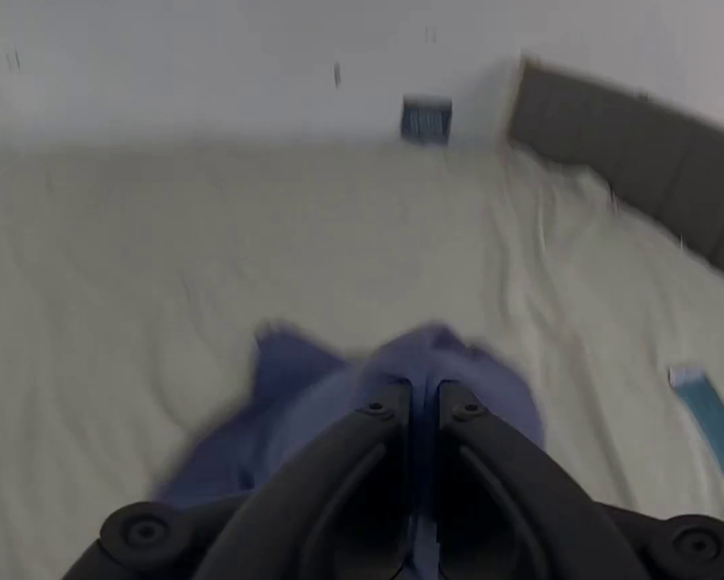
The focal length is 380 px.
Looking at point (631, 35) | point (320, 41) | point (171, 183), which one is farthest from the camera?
point (631, 35)

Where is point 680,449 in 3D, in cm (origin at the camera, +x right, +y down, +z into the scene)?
(32.2, 19.0, 28.7)

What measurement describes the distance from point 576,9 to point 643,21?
0.419 m

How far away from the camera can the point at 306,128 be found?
1.028m

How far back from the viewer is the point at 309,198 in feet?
2.087

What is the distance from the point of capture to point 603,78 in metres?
1.154

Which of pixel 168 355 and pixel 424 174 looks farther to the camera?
pixel 424 174

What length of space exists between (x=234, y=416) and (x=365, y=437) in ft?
0.878

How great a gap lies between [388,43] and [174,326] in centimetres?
95.9

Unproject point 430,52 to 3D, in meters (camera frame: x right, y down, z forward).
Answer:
(0.188, -0.710, 0.973)

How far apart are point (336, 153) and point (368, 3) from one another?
475 mm

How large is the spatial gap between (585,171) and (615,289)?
1.376ft

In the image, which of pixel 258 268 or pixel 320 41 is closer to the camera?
pixel 258 268

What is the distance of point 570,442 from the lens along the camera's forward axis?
0.300 meters

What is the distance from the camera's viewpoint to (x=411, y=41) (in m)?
0.938

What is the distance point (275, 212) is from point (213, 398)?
33.6 centimetres

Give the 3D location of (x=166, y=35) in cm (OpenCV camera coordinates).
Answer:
(-54.1, -61.4, 75.5)

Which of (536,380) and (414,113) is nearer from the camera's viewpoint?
(536,380)

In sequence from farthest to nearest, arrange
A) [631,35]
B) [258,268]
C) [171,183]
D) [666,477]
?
[631,35] → [171,183] → [258,268] → [666,477]

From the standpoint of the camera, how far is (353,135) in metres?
1.002

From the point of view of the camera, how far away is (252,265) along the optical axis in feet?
1.543

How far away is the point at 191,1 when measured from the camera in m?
0.720

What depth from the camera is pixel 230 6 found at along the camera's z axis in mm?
758
